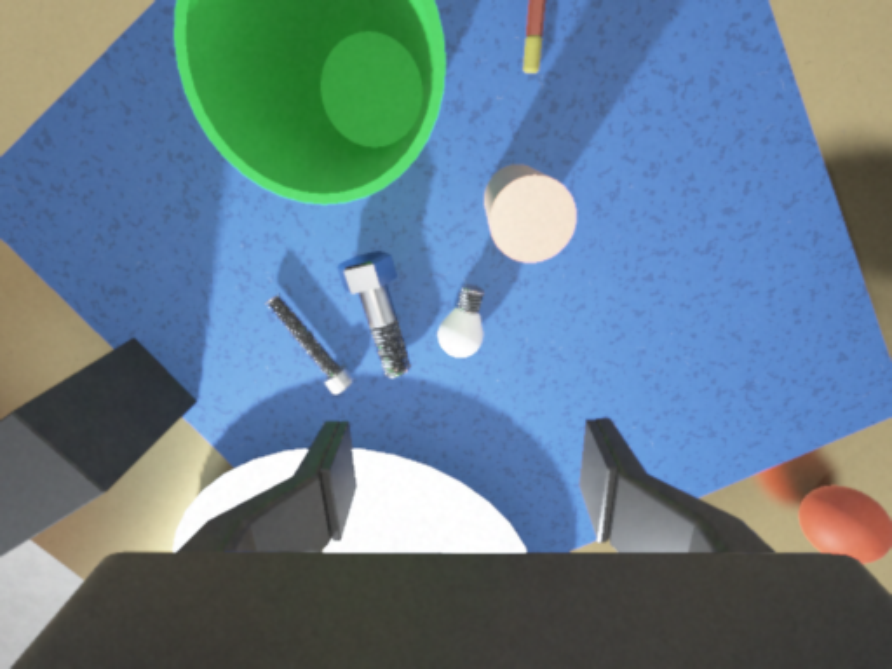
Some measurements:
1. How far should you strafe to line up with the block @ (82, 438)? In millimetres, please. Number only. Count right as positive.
-176
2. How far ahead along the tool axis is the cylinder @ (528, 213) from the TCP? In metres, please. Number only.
0.062
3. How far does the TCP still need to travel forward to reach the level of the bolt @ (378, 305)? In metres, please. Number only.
0.108
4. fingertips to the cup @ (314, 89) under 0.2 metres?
yes
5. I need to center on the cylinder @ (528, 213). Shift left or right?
right
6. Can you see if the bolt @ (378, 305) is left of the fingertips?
yes
